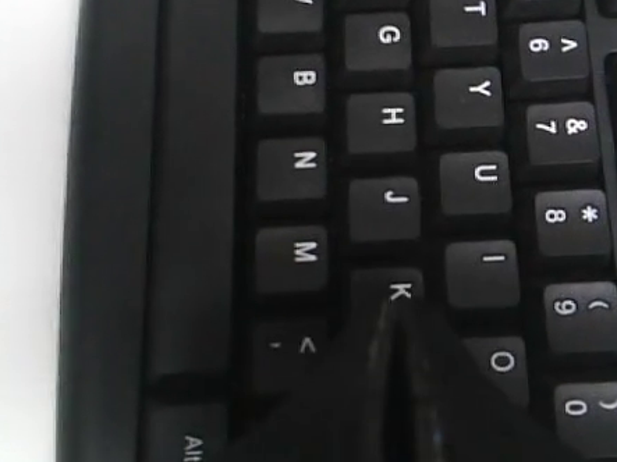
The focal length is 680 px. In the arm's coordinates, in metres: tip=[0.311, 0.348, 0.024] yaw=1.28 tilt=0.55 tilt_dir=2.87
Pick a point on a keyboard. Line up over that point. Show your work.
Keyboard: pixel (449, 95)
Where the gripper would land: (394, 379)
Error right in the picture: about 0.010 m
Error up in the picture: about 0.059 m
Picture right, in the arm's axes = (cos(yaw), sin(yaw)) = (cos(1.28), sin(1.28)) = (0.287, 0.958)
Picture up, in the arm's axes = (-sin(yaw), cos(yaw)) = (-0.958, 0.287)
Move = error right * picture right + error up * picture up = 0.010 * (0.287, 0.958) + 0.059 * (-0.958, 0.287) = (-0.054, 0.027) m
Target = tip + move = (0.311, 0.348) + (-0.054, 0.027) = (0.257, 0.375) m
Length of the move = sqrt((-0.054)^2 + 0.027^2) = 0.060 m
Lined up already (within 0.02 m)? 0.060 >= 0.02, so no
